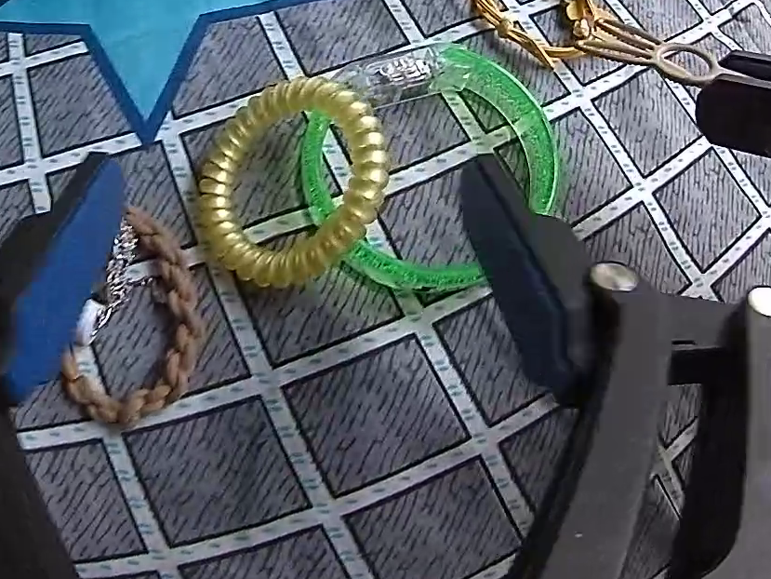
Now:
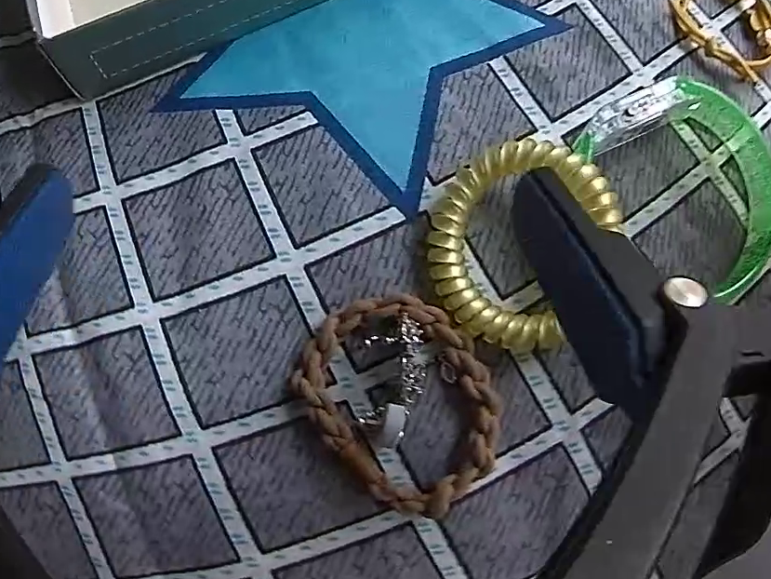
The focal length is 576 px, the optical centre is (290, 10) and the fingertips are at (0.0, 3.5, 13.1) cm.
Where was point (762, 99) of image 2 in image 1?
[565, 88]
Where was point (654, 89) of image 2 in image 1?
[424, 60]
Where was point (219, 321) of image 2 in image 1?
out of view
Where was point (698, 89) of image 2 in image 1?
[485, 67]
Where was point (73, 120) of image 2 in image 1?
out of view
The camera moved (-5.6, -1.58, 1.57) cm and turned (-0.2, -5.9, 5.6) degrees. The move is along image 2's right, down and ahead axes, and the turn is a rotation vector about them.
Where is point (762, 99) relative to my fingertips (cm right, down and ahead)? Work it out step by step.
In image 1: (565, 88)
Lens distortion: too large to triangulate
Depth ≈ 15.4 cm
Right of the camera ≈ 17.0 cm
Down from the camera ≈ 3.2 cm
From the fingertips = (right, down, depth) - fingertips = (17.0, 3.2, 15.4) - (0.0, 3.5, 13.1) = (17.0, -0.3, 2.3) cm
If I closed now, would that point be between the fingertips? no
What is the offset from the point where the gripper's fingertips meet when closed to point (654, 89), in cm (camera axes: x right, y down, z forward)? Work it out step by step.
In image 1: (424, 60)
Lens distortion: too large to triangulate
Depth ≈ 15.4 cm
Right of the camera ≈ 11.4 cm
Down from the camera ≈ 2.5 cm
From the fingertips = (right, down, depth) - fingertips = (11.4, 2.5, 15.4) - (0.0, 3.5, 13.1) = (11.4, -1.0, 2.3) cm
If I closed now, would that point be between the fingertips? no
